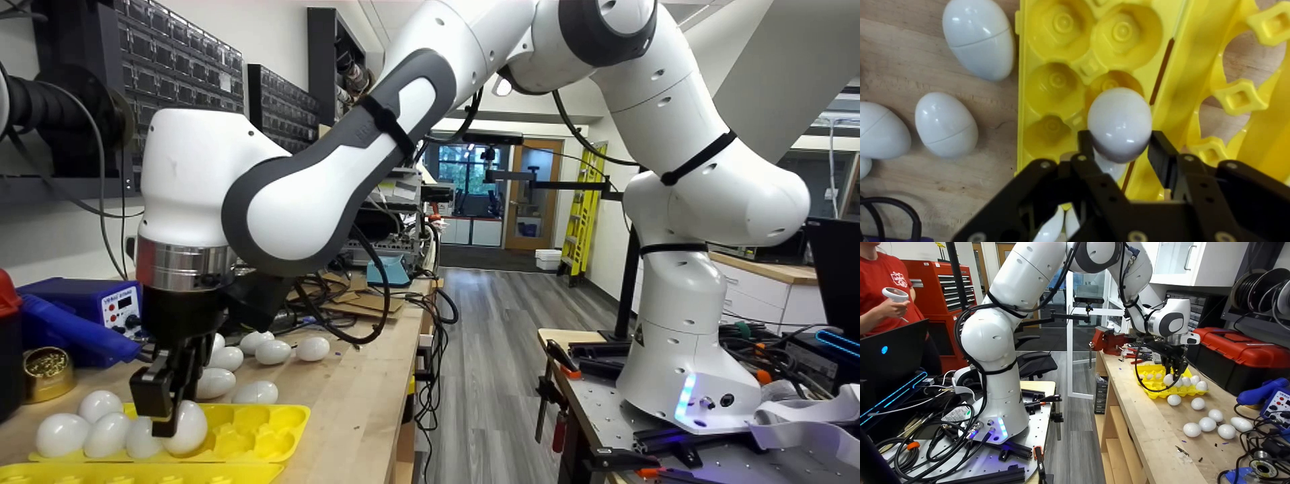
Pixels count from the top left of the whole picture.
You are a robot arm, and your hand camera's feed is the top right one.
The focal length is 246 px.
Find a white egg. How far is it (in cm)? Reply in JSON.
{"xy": [1120, 122], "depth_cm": 15.8}
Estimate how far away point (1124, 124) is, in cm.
15.8
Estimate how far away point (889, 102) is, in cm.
23.8
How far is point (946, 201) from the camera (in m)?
0.305
